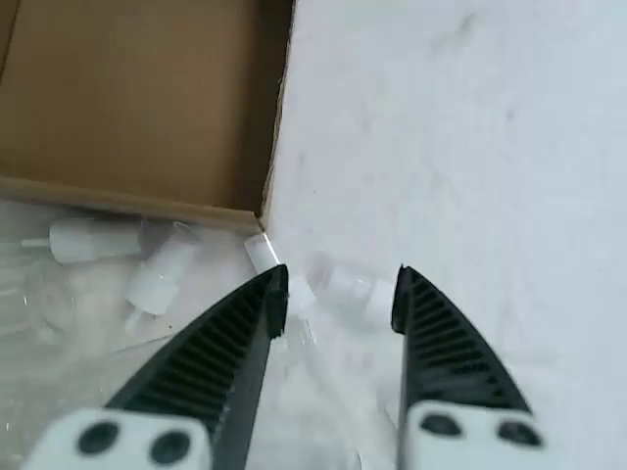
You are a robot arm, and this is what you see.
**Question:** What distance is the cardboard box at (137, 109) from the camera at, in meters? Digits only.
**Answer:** 0.251

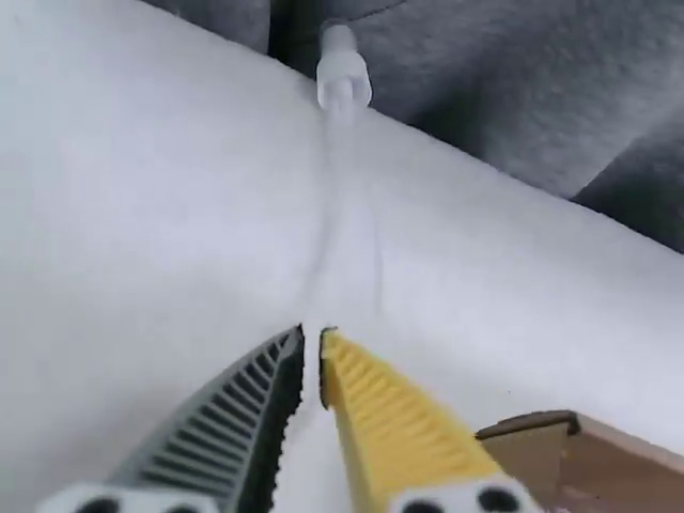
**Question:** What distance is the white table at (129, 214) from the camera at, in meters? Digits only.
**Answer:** 0.177

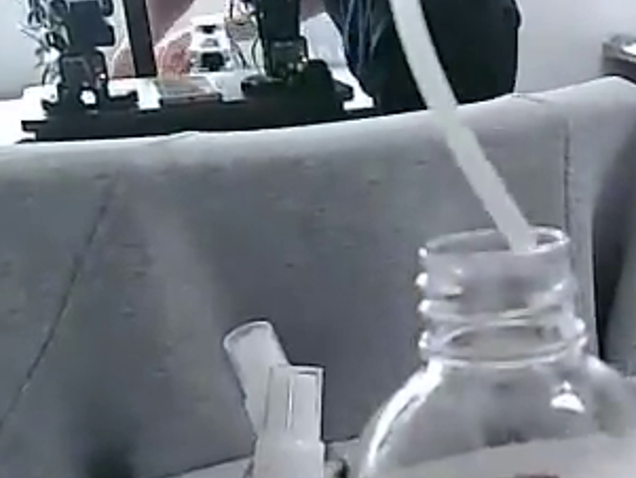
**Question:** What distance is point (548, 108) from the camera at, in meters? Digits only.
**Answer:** 0.538

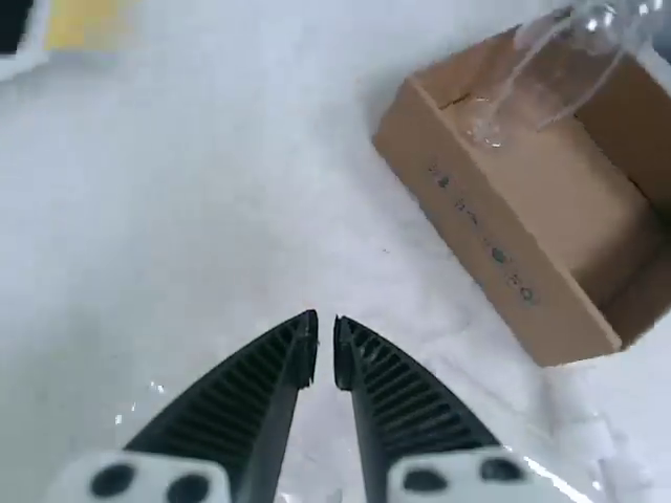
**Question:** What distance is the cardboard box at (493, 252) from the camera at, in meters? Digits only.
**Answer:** 0.237

